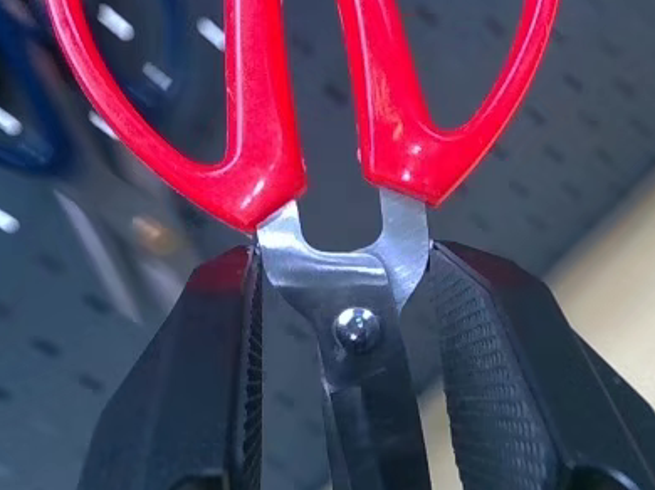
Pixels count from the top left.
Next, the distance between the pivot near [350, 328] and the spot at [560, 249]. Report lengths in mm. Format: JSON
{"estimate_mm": 254}
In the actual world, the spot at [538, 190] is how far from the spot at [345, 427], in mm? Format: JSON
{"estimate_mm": 234}
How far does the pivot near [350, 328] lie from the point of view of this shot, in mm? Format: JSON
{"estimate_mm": 96}
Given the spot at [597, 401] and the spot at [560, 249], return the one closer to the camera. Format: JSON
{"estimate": "spot at [597, 401]"}
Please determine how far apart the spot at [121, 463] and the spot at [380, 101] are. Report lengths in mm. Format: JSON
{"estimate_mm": 58}
